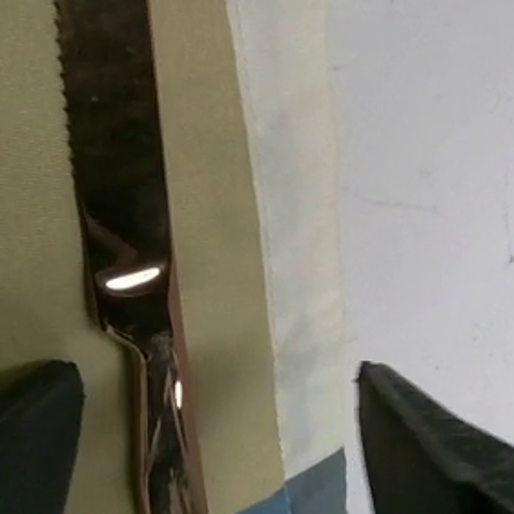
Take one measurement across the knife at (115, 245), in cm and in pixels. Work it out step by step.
Physical size ≈ 1.7 cm
Edge pixels: (85, 249), (170, 239)
Size in pixels = sqrt((170 - 85)^2 + (249 - 239)^2) = 86 px
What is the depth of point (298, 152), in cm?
16.3
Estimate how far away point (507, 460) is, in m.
0.091
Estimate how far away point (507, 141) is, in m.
0.218
